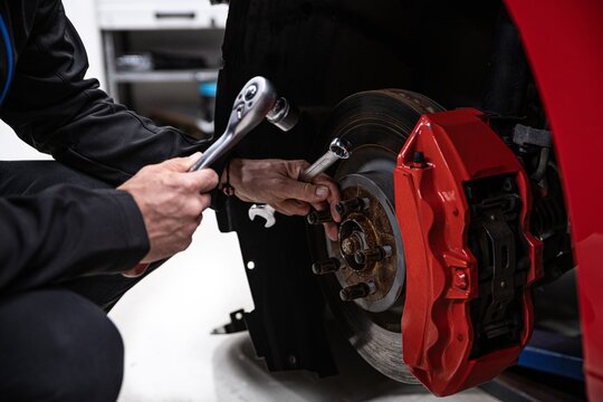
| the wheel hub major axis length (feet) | 0.5 |
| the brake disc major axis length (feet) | 1.1 |
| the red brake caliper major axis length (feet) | 0.9 |
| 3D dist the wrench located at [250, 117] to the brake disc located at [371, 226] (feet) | 0.7 |
